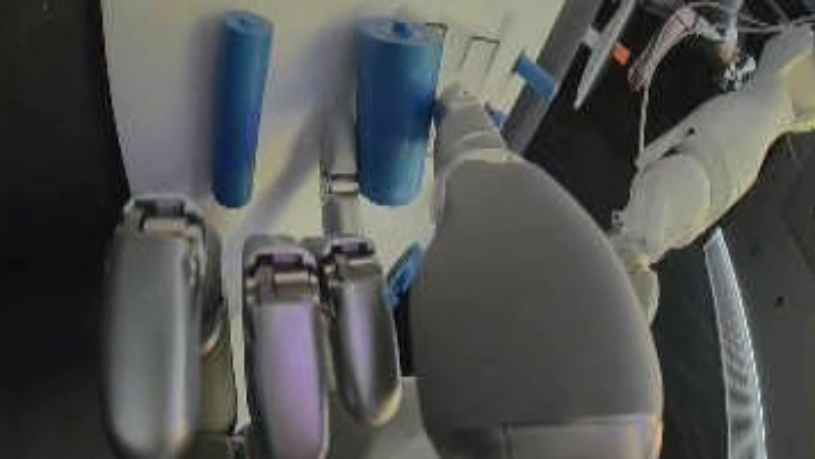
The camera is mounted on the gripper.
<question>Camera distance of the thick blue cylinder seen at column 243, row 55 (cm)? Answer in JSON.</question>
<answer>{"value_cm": 7.0}</answer>
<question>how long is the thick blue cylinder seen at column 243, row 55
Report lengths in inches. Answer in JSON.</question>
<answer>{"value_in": 1.9}</answer>
